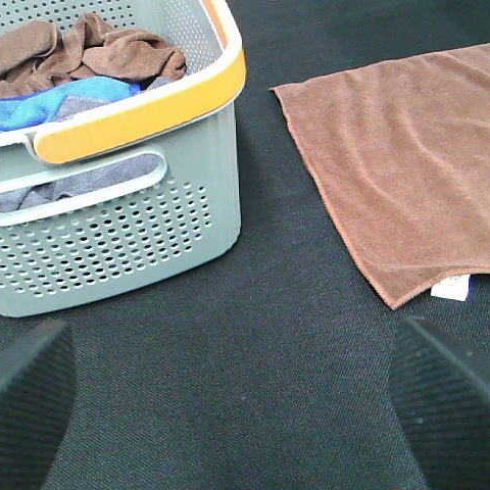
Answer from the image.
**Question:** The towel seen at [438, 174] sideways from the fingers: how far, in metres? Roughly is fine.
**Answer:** I'd say 0.21 m right.

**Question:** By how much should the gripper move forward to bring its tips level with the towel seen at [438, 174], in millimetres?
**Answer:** Roughly 378 mm ahead of the tips.

